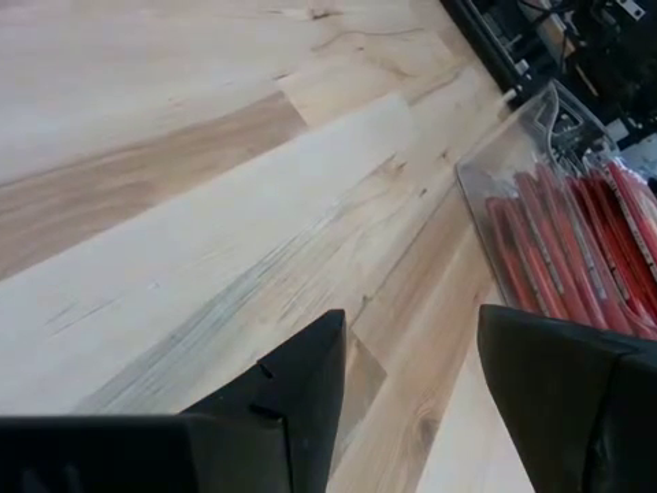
**Question:** Give the lateral move that would center the gripper on the bags at (585, 234).
**Answer:** Right: 16.1 cm

**Question:** Would moving the gripper 10 cm in its pointing direction leave it still before the bags at (585, 234)? True or false?
**Answer:** True

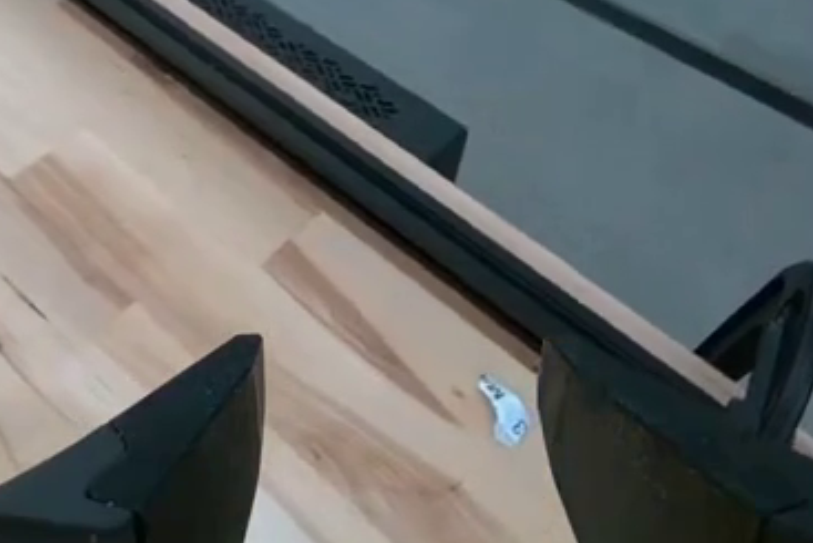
**Question:** Give the lateral move that would center the gripper on the small white scrap.
**Answer:** Right: 5.3 cm

**Question:** Would moving the gripper 10 cm in its pointing direction leave it still before the small white scrap? True or false?
**Answer:** True

